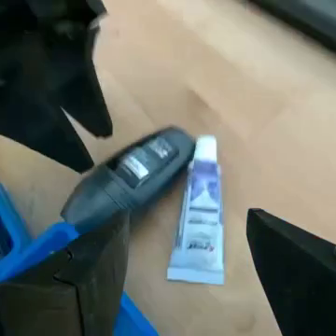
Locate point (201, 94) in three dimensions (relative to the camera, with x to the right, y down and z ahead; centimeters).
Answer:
(3.0, -6.5, 26.9)

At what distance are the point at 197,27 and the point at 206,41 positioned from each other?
0.080 ft

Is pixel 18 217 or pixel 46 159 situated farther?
pixel 46 159

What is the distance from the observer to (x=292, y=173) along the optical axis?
0.724ft

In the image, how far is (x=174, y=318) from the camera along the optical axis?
0.188 metres

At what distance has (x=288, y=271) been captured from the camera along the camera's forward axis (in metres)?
0.079

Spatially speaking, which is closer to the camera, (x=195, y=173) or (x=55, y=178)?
(x=195, y=173)

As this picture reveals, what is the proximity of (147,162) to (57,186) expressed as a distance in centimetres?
9.0

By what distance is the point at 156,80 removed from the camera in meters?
0.286

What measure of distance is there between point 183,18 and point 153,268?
0.258m

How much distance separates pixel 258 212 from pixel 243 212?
11.3cm

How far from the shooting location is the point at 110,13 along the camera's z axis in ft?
1.146

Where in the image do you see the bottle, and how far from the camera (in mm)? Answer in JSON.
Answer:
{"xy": [129, 177], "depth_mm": 197}

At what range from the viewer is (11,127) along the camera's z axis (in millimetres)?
160

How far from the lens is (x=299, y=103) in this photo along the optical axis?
0.812 ft

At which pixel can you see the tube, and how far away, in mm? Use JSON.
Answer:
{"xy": [199, 210], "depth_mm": 204}

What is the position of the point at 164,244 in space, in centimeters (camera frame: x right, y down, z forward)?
(-0.2, 5.4, 21.1)

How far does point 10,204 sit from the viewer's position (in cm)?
24.2
